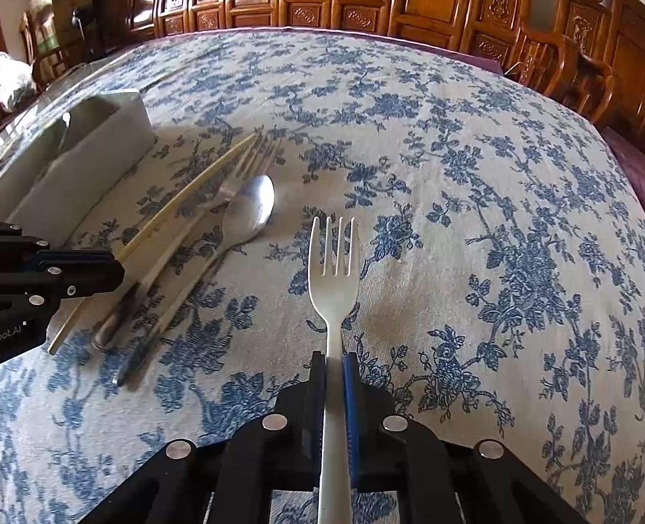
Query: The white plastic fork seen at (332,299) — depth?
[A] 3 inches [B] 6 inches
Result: B
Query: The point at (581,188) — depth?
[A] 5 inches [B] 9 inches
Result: B
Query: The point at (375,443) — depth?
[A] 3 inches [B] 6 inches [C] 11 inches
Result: A
